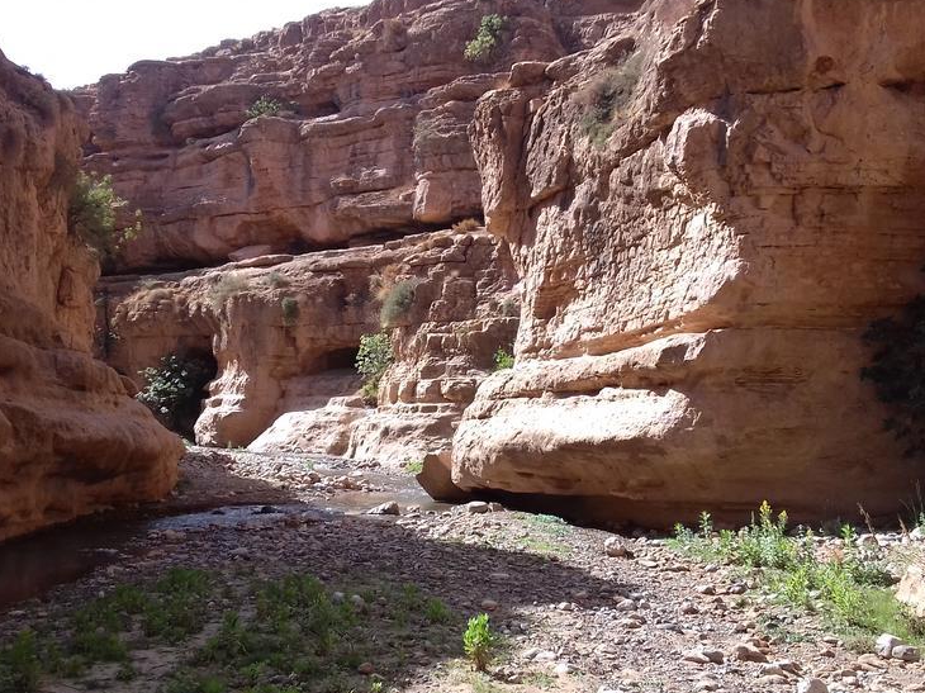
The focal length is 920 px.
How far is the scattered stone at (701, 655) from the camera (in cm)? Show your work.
Edge pixels: (684, 655), (724, 657)
Actual span ≈ 25.6 cm
Span in the image = √((724 − 684)² + (657 − 655)²) = 40 px
Depth = focal length × actual span ÷ span in the image = 920 × 25.6 ÷ 40 = 588.8 cm
